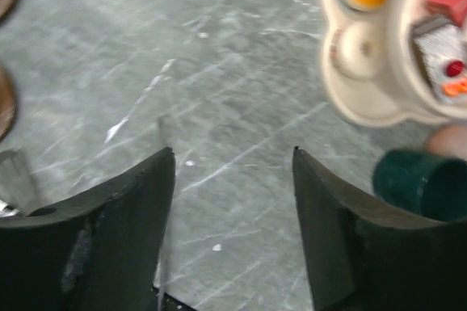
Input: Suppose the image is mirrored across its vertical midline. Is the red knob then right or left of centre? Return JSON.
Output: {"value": "left"}
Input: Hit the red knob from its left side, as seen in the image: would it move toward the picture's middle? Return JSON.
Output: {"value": "no"}
